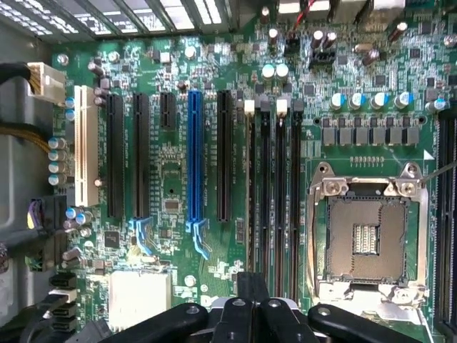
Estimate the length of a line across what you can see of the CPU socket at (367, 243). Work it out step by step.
Real size ≈ 7.7 cm
Edges: (307, 243), (426, 243)
Size in pixels = 426 - 307 = 119 px
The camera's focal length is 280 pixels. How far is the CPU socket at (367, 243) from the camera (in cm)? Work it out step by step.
Depth = focal length * real size / size in pixels = 280 * 7.7 / 119 = 18.1 cm
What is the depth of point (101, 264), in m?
0.213
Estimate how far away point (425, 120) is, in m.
0.182
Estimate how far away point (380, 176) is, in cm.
18.6
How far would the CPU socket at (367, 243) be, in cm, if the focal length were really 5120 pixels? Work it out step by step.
Depth = focal length * real size / size in pixels = 5120 * 7.7 / 119 = 331.3 cm
